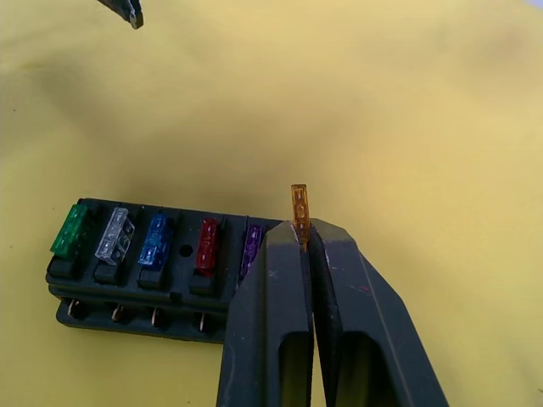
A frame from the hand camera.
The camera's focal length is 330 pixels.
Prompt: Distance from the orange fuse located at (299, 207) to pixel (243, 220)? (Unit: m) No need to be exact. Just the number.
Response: 0.03

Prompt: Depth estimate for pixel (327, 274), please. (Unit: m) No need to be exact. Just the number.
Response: 0.07

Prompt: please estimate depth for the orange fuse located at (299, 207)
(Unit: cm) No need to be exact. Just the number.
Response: 11

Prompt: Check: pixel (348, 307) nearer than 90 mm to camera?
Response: Yes

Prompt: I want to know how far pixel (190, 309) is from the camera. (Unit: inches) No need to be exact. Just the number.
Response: 4

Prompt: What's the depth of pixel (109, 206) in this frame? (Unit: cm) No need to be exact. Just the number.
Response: 12

